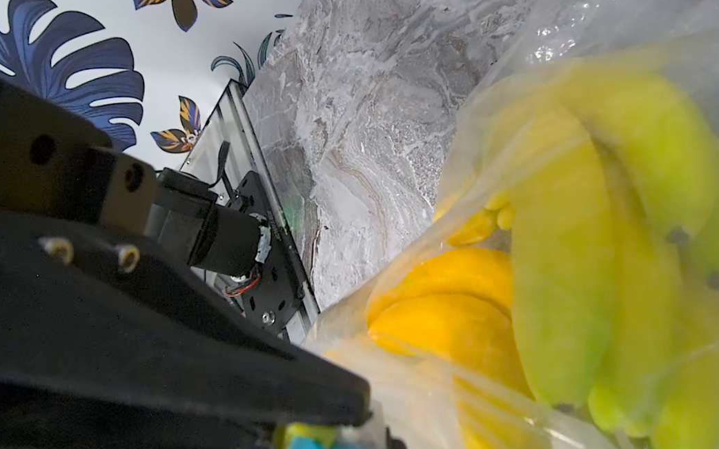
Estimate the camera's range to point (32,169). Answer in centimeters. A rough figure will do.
10 cm
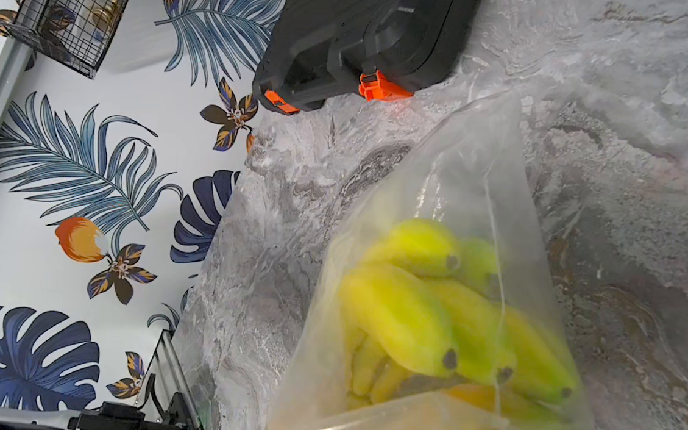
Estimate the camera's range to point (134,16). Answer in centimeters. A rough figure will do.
72 cm
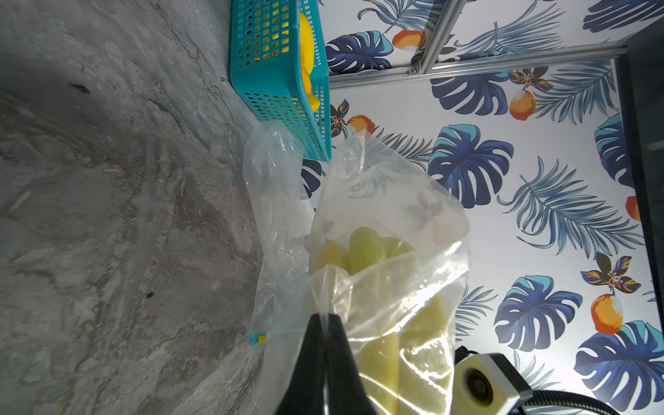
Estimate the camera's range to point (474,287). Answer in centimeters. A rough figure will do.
67 cm
